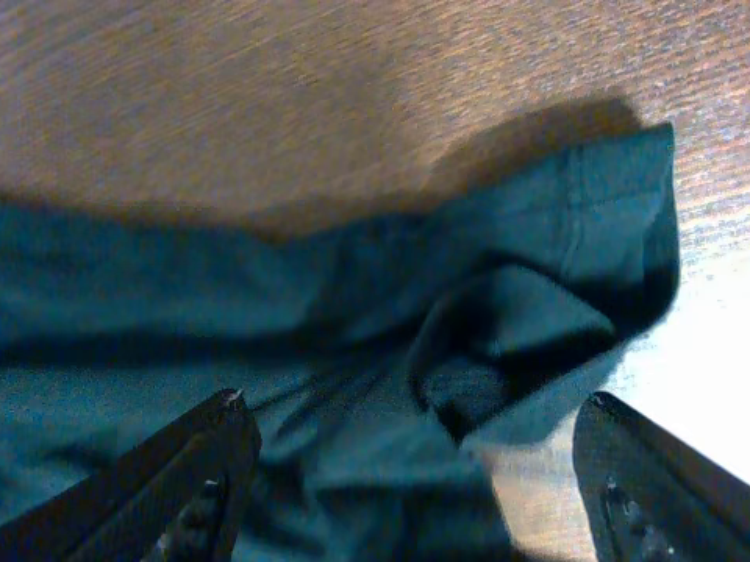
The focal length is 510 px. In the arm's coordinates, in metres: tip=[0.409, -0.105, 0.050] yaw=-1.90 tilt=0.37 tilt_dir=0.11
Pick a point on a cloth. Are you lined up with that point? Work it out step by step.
Cloth: pixel (414, 336)
Spot straight below the gripper: (442, 382)
Gap right in the image ≈ -0.009 m
Gap up in the image ≈ 0.013 m
Image right, in the arm's axes = (cos(yaw), sin(yaw)) = (cos(-1.90), sin(-1.90)) = (-0.323, -0.946)
Image up, in the arm's axes = (-sin(yaw), cos(yaw)) = (0.946, -0.323)
Move = gap right × image right + gap up × image up = -0.009 × (-0.323, -0.946) + 0.013 × (0.946, -0.323) = (0.015, 0.004) m
Target = tip + move = (0.409, -0.105) + (0.015, 0.004) = (0.424, -0.101) m
Length of the move = √(0.015² + 0.004²) = 0.016 m
Lined up (within 0.02 m)? 0.016 < 0.02, so yes
